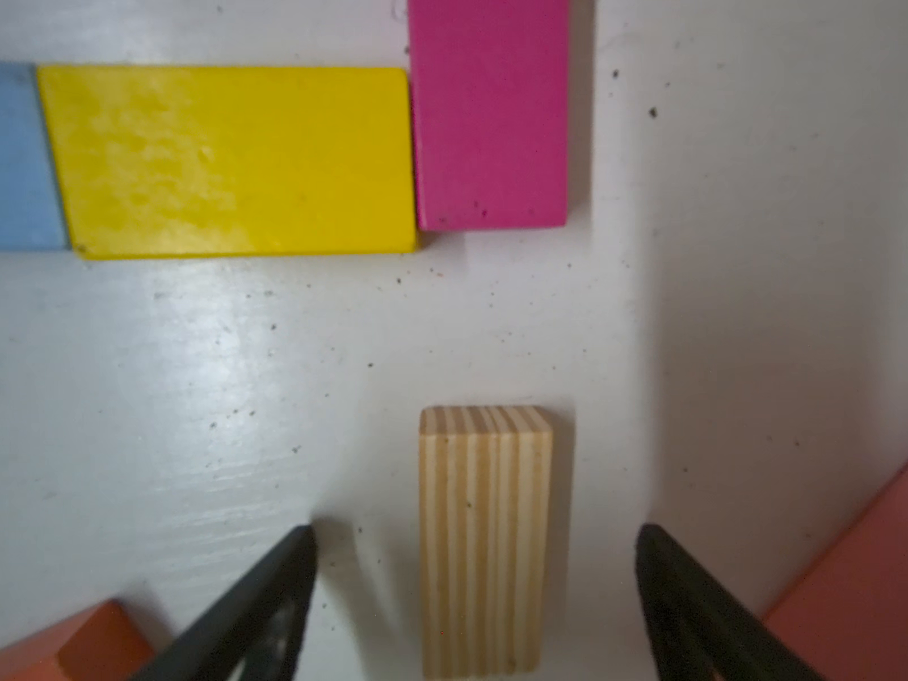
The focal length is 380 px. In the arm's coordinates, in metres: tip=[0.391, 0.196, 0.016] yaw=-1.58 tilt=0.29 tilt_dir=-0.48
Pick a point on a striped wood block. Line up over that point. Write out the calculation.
Striped wood block: pixel (483, 530)
Going straight down, the gripper lands at: (474, 551)
Gap right in the picture: about 0.001 m
Gap up in the picture: about 0.008 m
Picture right, in the arm's axes = (cos(yaw), sin(yaw)) = (cos(-1.58), sin(-1.58)) = (-0.009, -1.000)
Picture up, in the arm's axes = (-sin(yaw), cos(yaw)) = (1.000, -0.009)
Move = gap right * picture right + gap up * picture up = 0.001 * (-0.009, -1.000) + 0.008 * (1.000, -0.009) = (0.008, -0.001) m
Target = tip + move = (0.391, 0.196) + (0.008, -0.001) = (0.399, 0.195) m
Distance to move = sqrt(0.008^2 + (-0.001)^2) = 0.008 m
Already lined up (within 0.02 m)? 0.008 < 0.02, so yes
